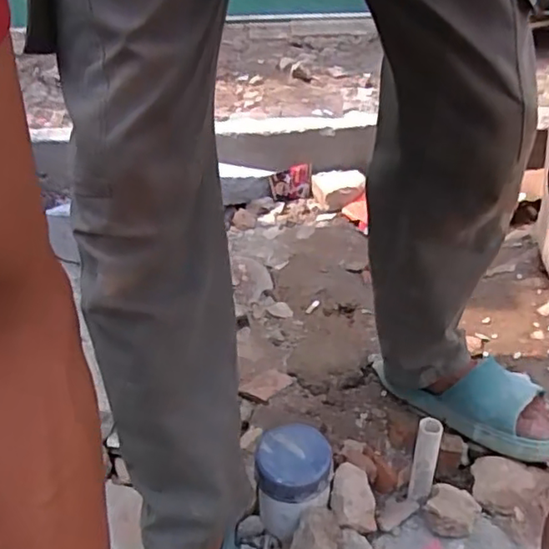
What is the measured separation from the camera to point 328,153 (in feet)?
4.629

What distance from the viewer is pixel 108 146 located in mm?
453

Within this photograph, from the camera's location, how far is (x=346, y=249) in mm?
1257

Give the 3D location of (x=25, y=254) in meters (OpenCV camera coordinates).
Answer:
(-0.115, -0.009, 0.285)

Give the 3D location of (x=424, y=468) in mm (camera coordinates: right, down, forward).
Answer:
(177, 229, 708)

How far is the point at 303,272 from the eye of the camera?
1.211 meters

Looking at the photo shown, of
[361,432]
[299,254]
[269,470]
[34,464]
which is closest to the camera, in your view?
[34,464]

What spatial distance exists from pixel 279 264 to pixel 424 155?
0.646 metres

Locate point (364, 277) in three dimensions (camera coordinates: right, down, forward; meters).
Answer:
(0.178, 0.006, 1.199)

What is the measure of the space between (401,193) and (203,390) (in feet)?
0.959

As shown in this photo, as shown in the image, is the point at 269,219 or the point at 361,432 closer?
the point at 361,432

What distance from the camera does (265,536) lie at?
0.755m

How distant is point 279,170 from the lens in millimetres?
1409

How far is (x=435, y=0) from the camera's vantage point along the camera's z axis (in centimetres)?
52.4

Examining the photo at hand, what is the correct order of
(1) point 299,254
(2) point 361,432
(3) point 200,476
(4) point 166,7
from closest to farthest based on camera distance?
(4) point 166,7 → (3) point 200,476 → (2) point 361,432 → (1) point 299,254

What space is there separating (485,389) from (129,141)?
0.608 meters

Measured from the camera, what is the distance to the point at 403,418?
880mm

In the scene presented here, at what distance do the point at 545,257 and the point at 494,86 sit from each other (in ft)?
2.279

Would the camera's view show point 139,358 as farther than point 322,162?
No

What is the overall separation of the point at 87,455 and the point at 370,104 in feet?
7.186

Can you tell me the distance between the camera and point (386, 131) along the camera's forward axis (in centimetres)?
68.0

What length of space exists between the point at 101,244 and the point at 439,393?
56.7 cm
